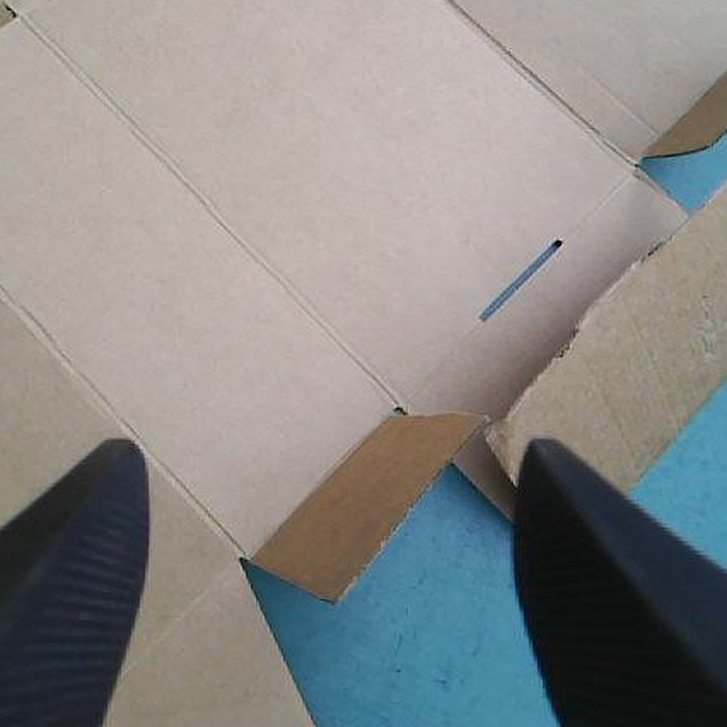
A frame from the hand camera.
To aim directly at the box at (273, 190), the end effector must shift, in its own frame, down.
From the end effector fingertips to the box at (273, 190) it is 31 cm.
